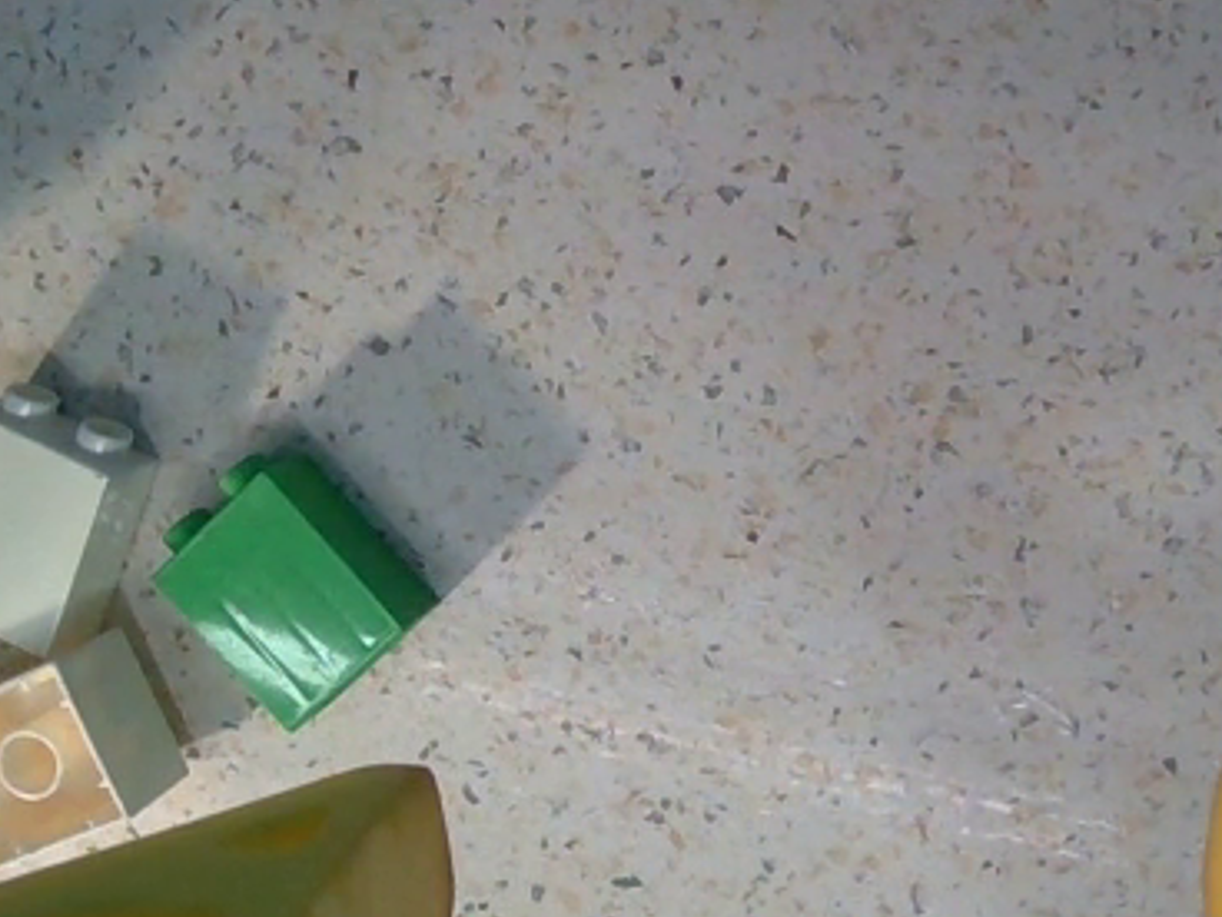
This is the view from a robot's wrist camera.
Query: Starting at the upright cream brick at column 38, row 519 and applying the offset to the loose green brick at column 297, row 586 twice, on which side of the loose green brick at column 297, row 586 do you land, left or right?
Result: right
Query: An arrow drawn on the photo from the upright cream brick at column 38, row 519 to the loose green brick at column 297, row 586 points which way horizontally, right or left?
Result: right
